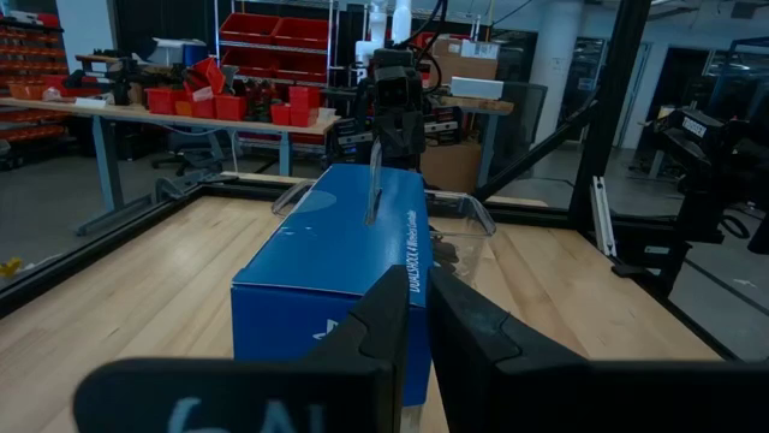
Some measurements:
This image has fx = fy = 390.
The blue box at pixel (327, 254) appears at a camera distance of 15.2 cm.
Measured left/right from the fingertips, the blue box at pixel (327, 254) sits 3.4 cm left.
